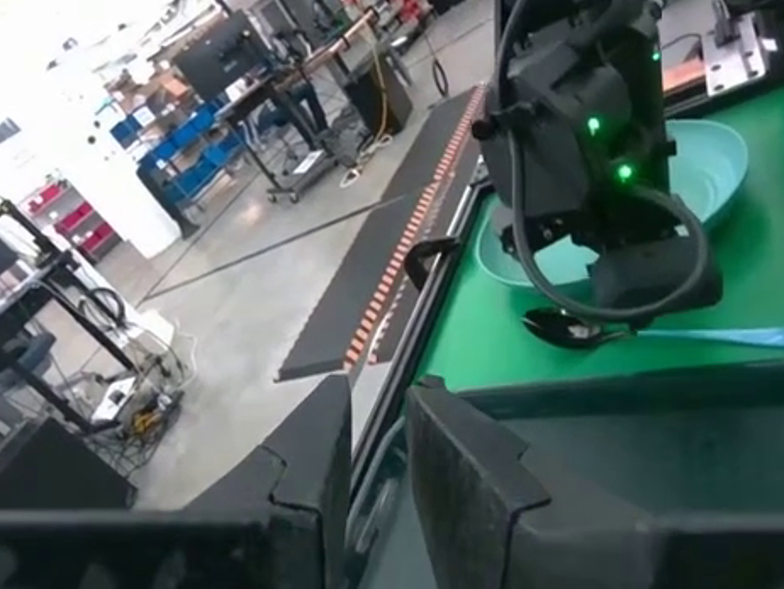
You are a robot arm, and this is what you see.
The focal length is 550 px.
Input: Give me the fingertip distance to the spoon at pixel column 679, row 333. Tell me briefly.
Output: Straight-line range from the fingertips to the spoon at pixel column 679, row 333: 39.2 centimeters.
